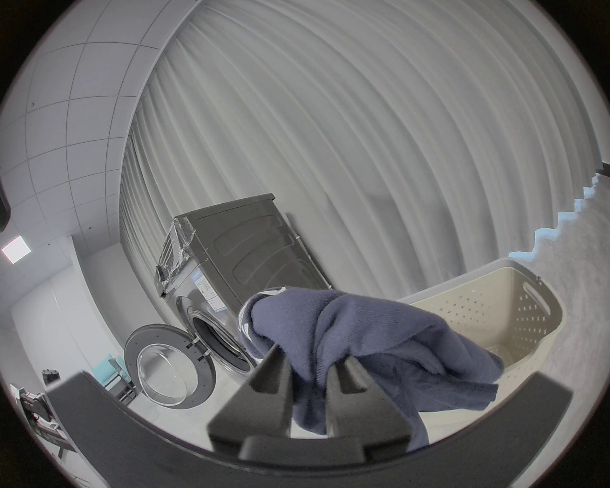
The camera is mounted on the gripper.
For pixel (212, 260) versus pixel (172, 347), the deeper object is pixel (172, 347).
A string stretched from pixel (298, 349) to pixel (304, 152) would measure 738 mm.
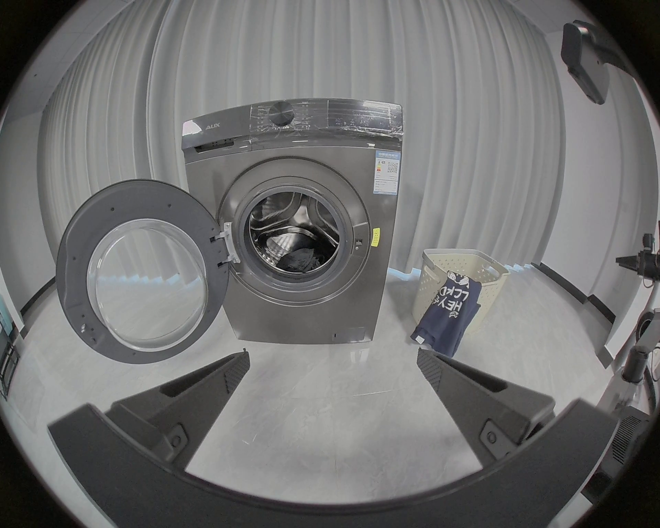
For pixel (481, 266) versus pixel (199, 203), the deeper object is pixel (481, 266).
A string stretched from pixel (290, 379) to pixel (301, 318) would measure 237 mm.
